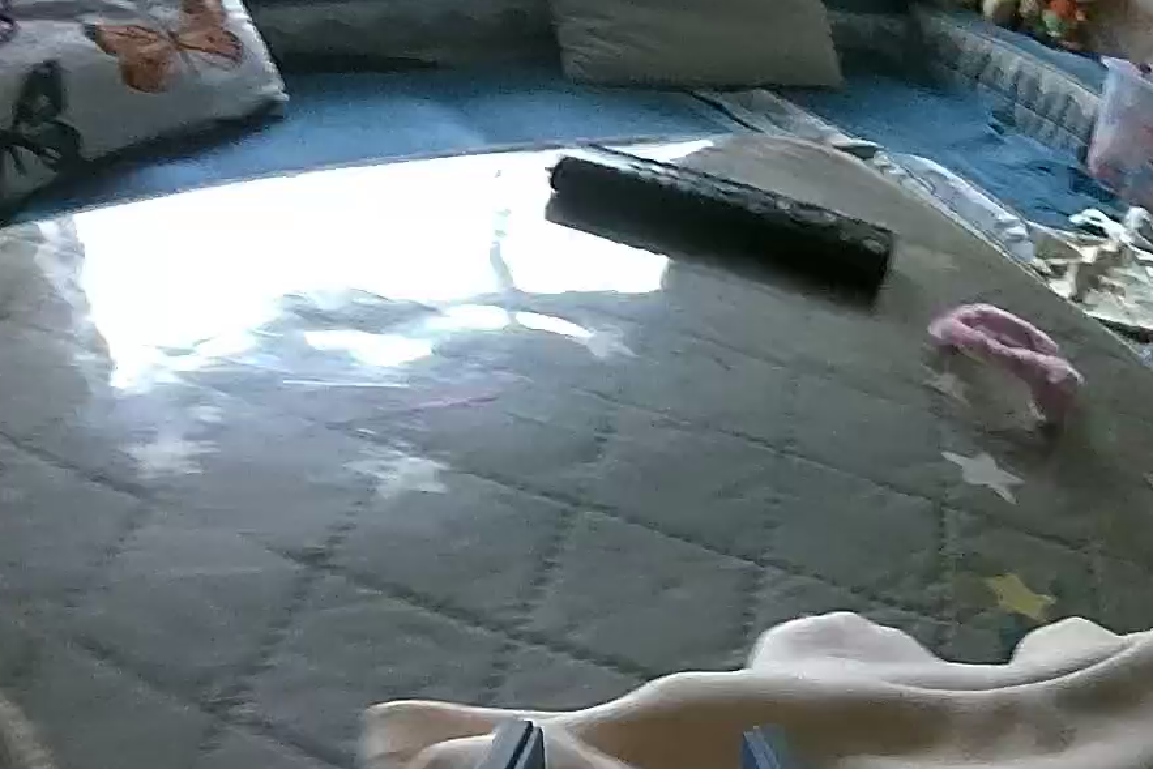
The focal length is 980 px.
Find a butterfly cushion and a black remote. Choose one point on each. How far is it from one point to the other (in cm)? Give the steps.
Butterfly cushion: pixel (76, 25), depth ≈ 104.8 cm
Black remote: pixel (678, 208), depth ≈ 43.6 cm
Gap in the image plane ≈ 96.2 cm
Depth gap = 104.8 - 43.6 = 61.2 cm
Distance = √(gap in the image plane² + depth gap²) = √(96.2² + 61.2²) = 114.0 cm
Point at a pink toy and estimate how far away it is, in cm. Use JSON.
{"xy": [982, 332], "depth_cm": 40.4}
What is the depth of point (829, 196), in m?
0.503
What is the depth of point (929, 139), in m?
1.667
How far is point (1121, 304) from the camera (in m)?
1.259
